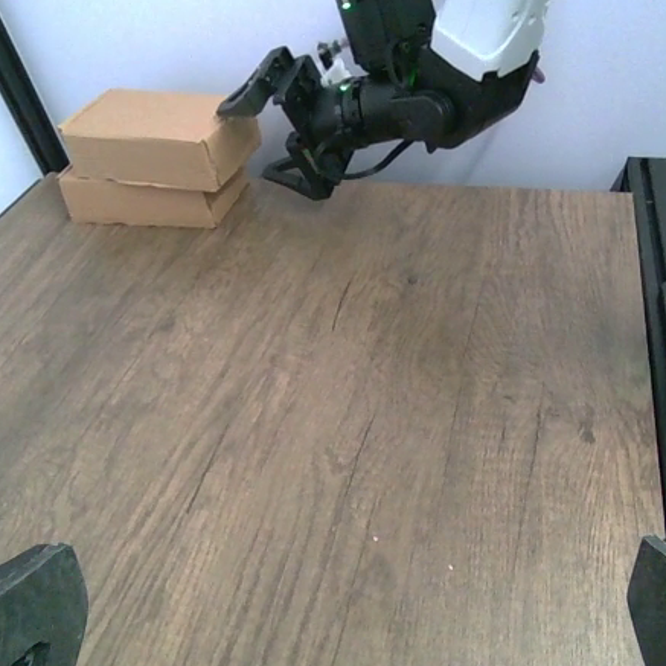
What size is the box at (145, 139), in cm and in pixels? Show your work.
Actual size ~ 19.6 cm
Endpoints: (62, 134), (259, 146)
Size in the image = sqrt((259 - 62)**2 + (146 - 134)**2) = 197 px
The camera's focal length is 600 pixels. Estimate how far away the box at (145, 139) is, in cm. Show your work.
Depth = focal length * actual size / size in the image = 600 * 19.6 / 197 = 59.7 cm
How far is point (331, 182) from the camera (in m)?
0.573
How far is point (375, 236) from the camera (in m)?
0.593
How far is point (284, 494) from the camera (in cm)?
40.3
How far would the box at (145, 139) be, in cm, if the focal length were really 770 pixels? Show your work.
Depth = focal length * actual size / size in the image = 770 * 19.6 / 197 = 76.6 cm
